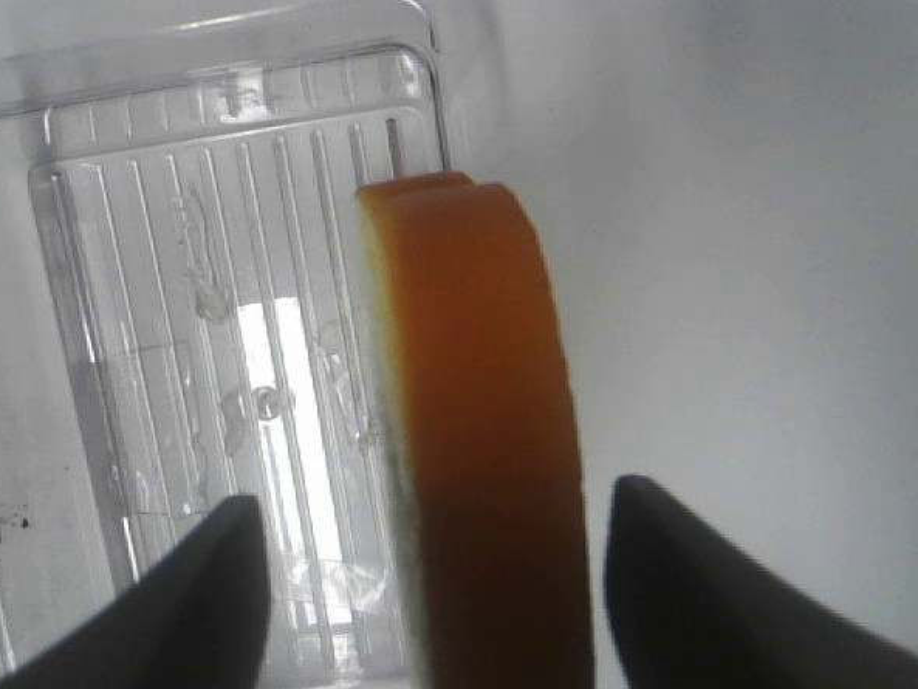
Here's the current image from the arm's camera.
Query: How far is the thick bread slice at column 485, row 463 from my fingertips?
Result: 1.5 inches
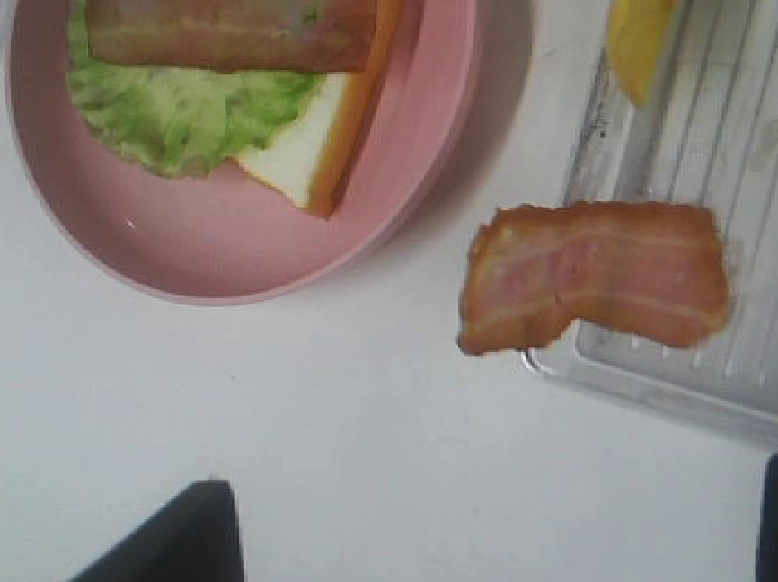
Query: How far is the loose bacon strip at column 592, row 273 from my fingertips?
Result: 7.7 inches
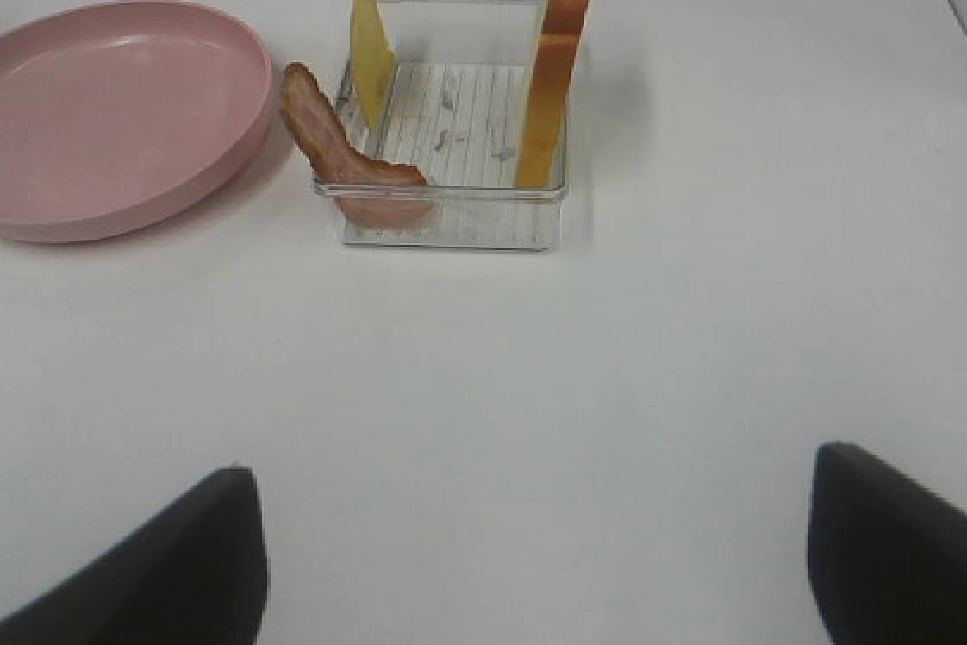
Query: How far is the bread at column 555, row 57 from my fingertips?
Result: 13.6 inches
